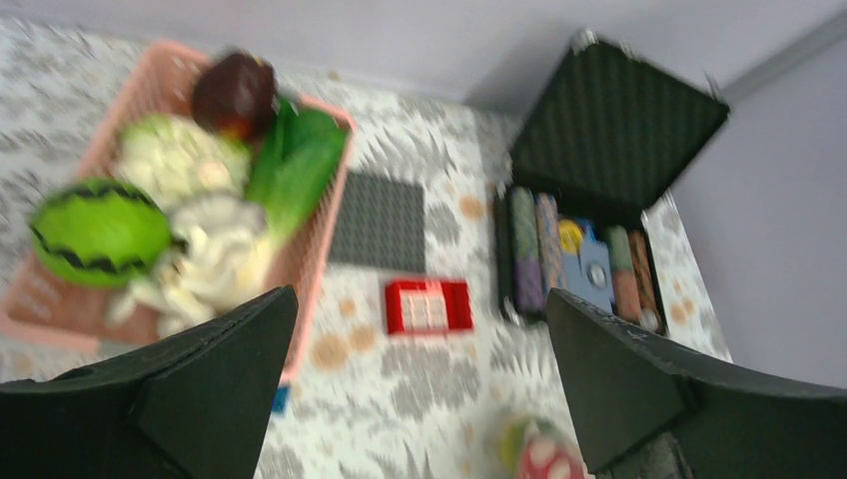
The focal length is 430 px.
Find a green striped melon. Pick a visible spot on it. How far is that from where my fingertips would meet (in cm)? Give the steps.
Where the fingertips would meet: at (419, 298), depth ~ 14.9 cm
Green striped melon: at (98, 225), depth ~ 28.3 cm
Ahead = object depth - fingertip depth = 28.3 - 14.9 = 13.4 cm
Right of the fingertips ~ -21.6 cm
Down from the fingertips ~ -3.1 cm
Total distance = sqrt(ahead**2 + right**2 + down**2) = sqrt(13.4**2 + (-21.6)**2 + (-3.1)**2) = 25.6 cm
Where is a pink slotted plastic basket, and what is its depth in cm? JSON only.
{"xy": [54, 309], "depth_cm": 34.6}
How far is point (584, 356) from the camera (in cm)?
11.3
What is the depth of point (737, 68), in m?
0.743
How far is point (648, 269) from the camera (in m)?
0.686
